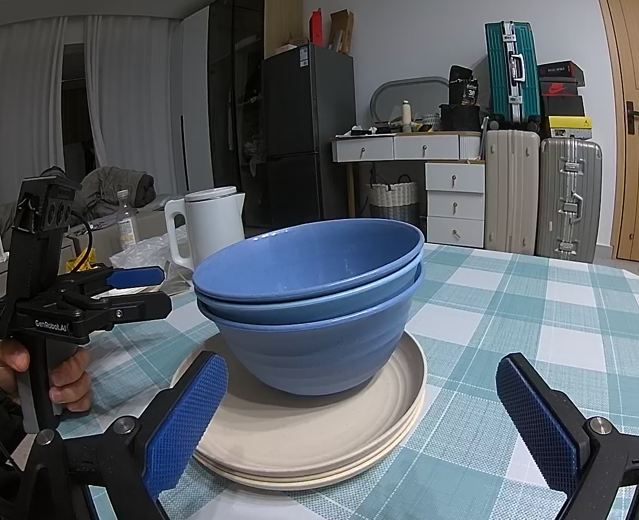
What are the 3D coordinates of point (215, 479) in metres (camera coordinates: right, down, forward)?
(-0.089, 0.173, 0.212)

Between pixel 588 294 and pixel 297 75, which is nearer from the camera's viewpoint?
pixel 588 294

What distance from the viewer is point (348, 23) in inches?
107.27

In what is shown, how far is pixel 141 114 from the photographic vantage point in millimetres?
3381

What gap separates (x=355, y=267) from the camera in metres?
0.347

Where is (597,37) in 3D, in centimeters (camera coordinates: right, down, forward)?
(221.4, -189.8, 148.0)

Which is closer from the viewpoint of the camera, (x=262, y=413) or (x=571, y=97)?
(x=262, y=413)

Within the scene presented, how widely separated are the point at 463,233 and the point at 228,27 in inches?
134.03

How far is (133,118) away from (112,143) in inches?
15.90

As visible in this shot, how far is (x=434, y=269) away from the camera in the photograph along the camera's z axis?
2.027ft

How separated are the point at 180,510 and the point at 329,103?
10.044 feet

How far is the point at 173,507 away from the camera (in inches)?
7.09

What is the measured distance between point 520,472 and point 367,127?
10.751ft

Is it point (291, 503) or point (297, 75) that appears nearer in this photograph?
point (291, 503)

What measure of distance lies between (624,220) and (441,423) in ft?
9.567

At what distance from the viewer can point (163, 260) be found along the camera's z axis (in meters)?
0.978

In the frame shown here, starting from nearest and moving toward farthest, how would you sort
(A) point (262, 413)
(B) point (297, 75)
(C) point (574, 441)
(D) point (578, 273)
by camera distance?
(C) point (574, 441), (A) point (262, 413), (D) point (578, 273), (B) point (297, 75)

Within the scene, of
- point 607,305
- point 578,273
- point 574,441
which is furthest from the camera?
point 578,273

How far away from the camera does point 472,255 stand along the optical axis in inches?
26.23

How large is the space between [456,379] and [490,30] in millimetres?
2300

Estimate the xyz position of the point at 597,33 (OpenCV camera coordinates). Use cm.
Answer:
(221.5, -193.3, 146.3)

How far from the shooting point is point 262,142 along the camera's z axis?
3218mm

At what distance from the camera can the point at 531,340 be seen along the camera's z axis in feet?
1.119
